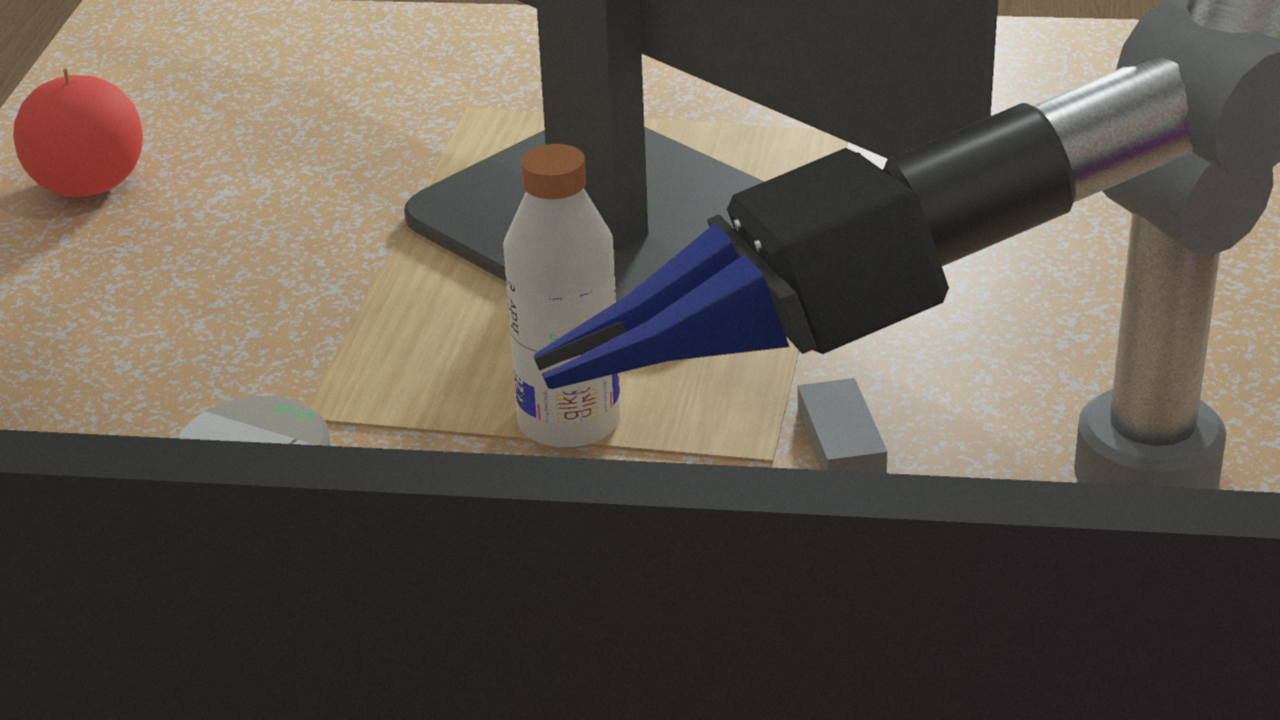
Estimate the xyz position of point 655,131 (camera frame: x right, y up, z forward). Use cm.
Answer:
(0.9, 14.0, 134.6)

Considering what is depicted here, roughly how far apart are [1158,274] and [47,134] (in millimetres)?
657

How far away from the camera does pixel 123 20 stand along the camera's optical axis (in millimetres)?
1528

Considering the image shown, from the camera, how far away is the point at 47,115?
1.284 meters

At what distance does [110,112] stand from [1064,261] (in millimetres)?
559

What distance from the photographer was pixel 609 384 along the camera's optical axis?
3.586ft

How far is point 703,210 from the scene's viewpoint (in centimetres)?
126.7

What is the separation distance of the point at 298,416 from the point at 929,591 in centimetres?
34.4

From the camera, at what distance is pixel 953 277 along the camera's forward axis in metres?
1.222

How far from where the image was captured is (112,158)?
1296 mm

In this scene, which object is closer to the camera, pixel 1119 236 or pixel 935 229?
pixel 935 229

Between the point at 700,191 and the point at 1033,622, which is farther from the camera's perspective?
the point at 700,191

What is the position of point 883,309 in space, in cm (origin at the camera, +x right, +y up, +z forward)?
(8.9, 1.9, 80.8)

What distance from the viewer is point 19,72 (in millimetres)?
3390

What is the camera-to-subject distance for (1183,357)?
100.3 centimetres

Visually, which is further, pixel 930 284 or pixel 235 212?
pixel 235 212

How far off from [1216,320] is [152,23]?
0.761 m
